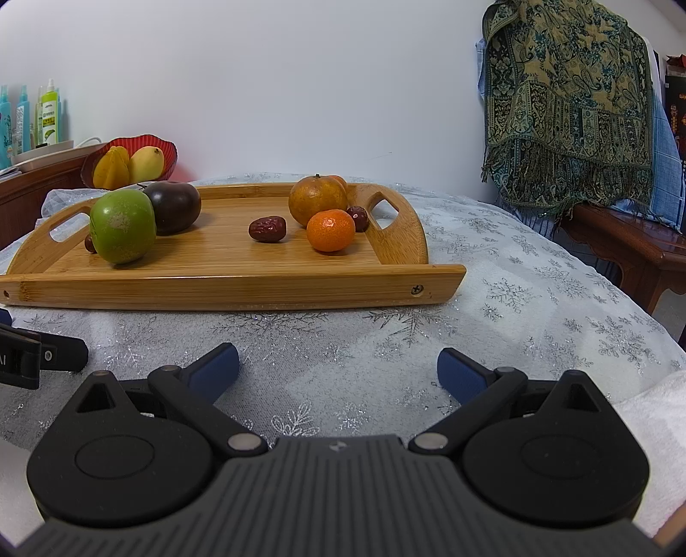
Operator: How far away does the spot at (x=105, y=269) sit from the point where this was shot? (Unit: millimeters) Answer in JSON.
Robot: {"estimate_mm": 203}
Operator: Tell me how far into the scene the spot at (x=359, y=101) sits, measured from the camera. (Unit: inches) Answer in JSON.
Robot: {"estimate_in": 24.8}
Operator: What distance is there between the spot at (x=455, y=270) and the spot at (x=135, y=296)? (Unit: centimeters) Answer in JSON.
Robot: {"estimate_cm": 19.7}
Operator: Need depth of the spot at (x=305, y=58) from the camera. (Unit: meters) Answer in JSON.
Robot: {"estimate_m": 0.582}
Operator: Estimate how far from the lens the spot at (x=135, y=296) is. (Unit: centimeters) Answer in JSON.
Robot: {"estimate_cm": 16.7}
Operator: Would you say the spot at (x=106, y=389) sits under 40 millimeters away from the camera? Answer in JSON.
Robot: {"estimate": false}
